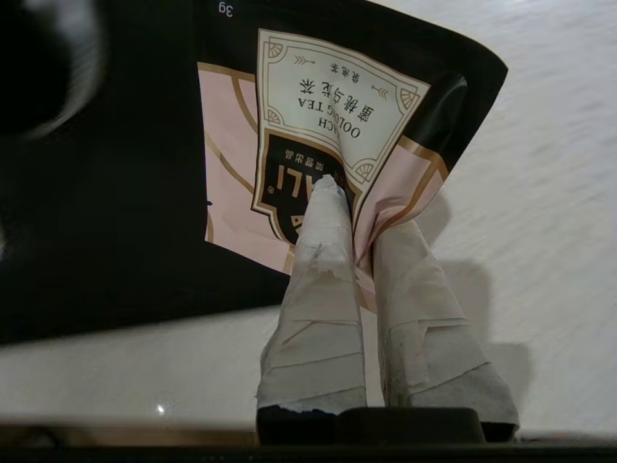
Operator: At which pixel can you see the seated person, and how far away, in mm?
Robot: no seated person in this image
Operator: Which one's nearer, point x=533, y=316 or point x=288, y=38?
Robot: point x=288, y=38
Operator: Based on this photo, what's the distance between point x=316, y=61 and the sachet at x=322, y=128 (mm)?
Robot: 17 millimeters
